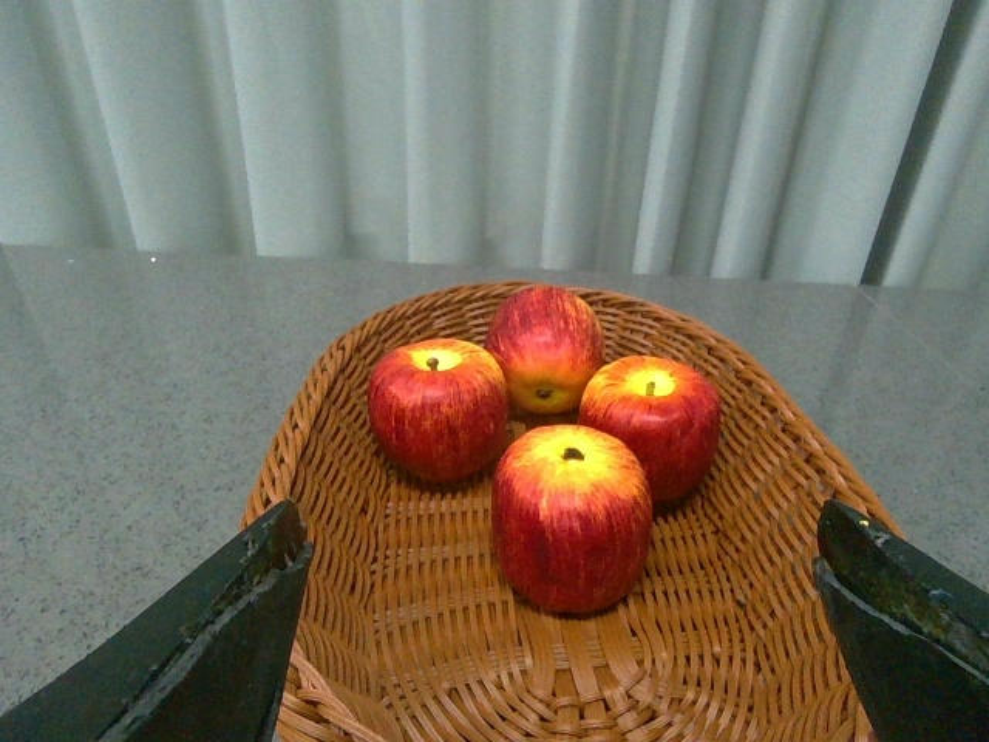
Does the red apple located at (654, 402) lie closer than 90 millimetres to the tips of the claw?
no
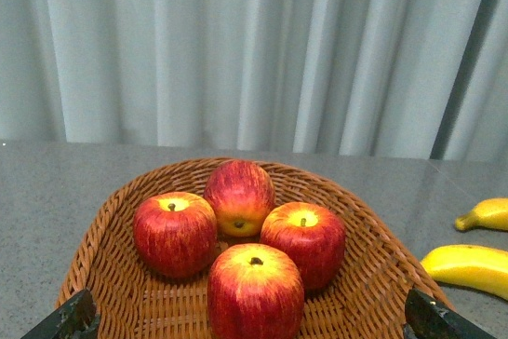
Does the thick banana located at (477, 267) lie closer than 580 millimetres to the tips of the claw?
yes
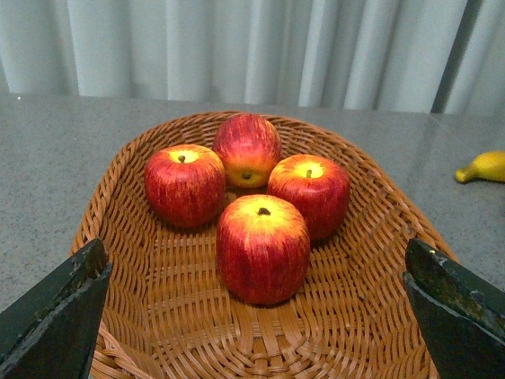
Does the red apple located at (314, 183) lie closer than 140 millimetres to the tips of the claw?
no
